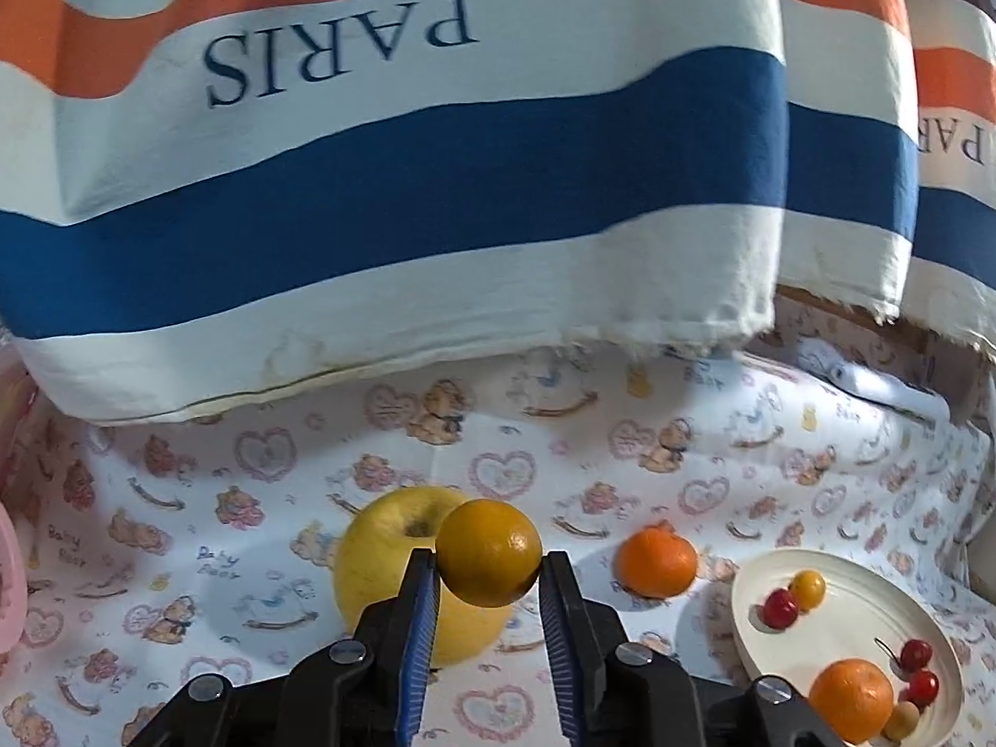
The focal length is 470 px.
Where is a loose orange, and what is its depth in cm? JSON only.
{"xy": [656, 561], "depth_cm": 25.5}
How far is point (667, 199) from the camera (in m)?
0.138
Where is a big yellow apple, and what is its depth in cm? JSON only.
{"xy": [378, 566], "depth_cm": 18.0}
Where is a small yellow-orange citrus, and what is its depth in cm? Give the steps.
Location: (490, 553)
Endpoints: (435, 540), (539, 567)
Size in pixels = sqrt((539 - 435)^2 + (567 - 540)^2) = 107 px
True size: about 2.7 cm
Depth = focal length * true size / size in pixels = 470 * 2.7 / 107 = 11.9 cm
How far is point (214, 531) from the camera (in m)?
0.252
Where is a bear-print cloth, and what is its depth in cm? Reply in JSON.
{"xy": [302, 466], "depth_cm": 24.3}
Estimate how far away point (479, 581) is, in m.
0.112
